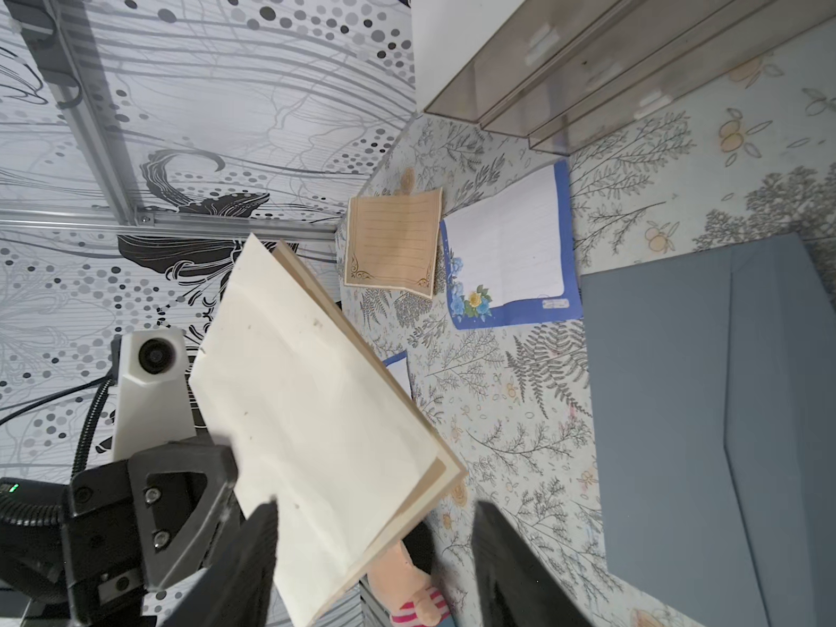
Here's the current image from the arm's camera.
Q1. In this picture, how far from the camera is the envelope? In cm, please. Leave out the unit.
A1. 20.7

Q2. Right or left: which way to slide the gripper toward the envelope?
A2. right

